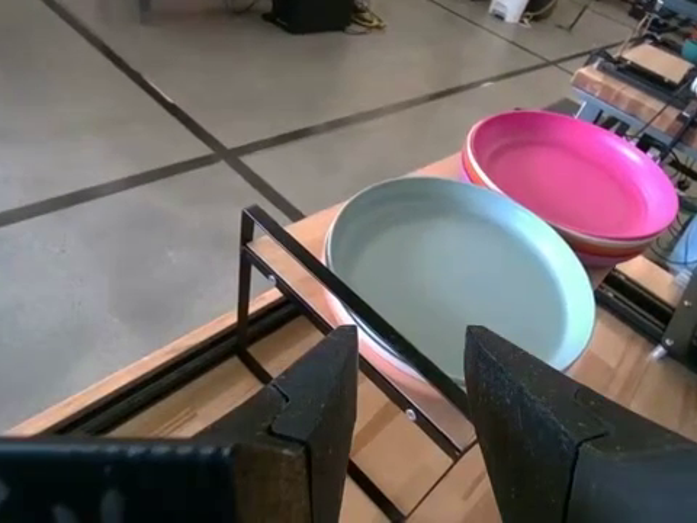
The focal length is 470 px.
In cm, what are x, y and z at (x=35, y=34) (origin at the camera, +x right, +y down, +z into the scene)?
(-170.0, -123.7, 264.3)

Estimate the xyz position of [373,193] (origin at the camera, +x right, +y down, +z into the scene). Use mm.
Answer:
(19, -49, 343)

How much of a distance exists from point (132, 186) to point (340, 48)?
2.24 meters

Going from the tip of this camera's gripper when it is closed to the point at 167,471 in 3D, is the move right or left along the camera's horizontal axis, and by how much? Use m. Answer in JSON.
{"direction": "left", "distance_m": 0.030}

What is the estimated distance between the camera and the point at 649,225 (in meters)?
0.39

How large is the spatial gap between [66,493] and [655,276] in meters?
0.79

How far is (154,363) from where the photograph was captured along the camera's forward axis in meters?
0.40

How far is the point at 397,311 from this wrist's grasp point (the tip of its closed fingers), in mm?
197

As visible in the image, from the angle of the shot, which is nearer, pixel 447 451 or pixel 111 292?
pixel 447 451

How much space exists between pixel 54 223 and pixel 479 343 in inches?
74.88

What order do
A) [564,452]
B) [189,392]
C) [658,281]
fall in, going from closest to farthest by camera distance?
1. [564,452]
2. [189,392]
3. [658,281]

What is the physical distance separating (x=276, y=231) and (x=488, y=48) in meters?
4.85

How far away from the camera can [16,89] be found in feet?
7.30

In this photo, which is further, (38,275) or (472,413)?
(38,275)

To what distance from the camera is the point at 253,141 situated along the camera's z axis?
7.729ft

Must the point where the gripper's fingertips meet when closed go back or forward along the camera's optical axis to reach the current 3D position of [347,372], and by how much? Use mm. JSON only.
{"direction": "back", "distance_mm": 25}

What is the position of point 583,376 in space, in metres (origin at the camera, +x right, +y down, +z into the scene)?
(0.265, 0.131, 0.514)

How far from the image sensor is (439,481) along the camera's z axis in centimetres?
39.5

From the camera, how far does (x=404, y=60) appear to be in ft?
12.06

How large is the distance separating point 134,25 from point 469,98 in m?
2.29

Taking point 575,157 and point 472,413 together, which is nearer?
point 472,413

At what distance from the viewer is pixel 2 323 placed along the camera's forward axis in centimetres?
135.5

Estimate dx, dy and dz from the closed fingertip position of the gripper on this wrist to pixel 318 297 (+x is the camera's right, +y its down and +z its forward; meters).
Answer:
(-0.035, 0.003, 0.202)

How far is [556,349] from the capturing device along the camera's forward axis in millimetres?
295

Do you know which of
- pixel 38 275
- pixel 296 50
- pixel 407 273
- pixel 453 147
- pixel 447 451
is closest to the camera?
pixel 447 451

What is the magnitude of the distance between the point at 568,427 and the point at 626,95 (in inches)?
65.97

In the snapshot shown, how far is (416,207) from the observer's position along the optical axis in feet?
1.19
